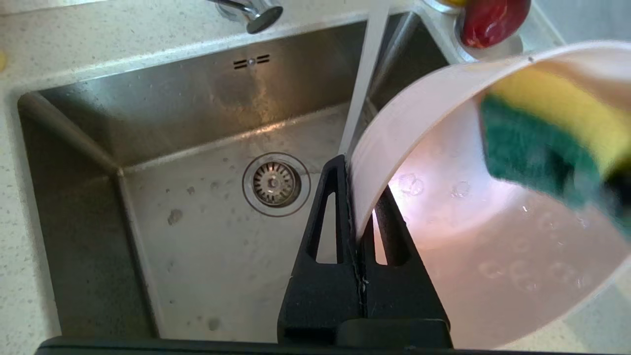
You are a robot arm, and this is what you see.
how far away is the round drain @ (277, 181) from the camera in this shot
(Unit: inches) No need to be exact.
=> about 23 inches
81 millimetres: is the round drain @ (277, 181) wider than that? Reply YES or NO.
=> YES
